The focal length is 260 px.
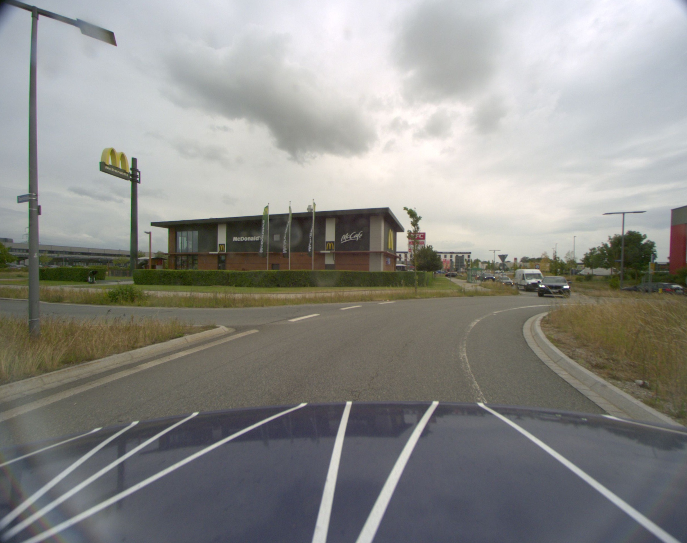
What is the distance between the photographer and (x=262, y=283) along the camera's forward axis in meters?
22.5

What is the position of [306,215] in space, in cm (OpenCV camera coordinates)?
(-497, -746, 3450)

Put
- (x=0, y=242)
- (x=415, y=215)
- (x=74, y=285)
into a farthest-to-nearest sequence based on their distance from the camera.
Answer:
(x=74, y=285) → (x=0, y=242) → (x=415, y=215)

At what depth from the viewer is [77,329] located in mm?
6476

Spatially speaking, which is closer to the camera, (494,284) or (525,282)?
(525,282)

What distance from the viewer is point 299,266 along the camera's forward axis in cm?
3699

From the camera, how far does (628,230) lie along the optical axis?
37778 millimetres

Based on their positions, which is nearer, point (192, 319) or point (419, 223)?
point (192, 319)

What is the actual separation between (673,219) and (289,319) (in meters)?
62.7

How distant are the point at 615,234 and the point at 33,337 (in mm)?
63065

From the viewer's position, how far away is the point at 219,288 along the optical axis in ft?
70.9

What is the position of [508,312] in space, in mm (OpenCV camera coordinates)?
(6916, 1730, 10542)

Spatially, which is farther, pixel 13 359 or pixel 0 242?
pixel 0 242

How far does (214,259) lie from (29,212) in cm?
3979

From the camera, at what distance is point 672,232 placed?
39143 mm

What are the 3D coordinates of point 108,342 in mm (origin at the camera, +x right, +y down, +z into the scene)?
(-4777, 1439, 5328)

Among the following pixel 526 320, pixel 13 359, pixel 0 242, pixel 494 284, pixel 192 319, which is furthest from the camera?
pixel 494 284

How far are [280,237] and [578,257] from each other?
62.7m

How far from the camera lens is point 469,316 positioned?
372 inches

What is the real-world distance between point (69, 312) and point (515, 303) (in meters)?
22.2

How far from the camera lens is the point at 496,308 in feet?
38.8

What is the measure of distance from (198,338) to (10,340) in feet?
13.5

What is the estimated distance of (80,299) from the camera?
14.0 m
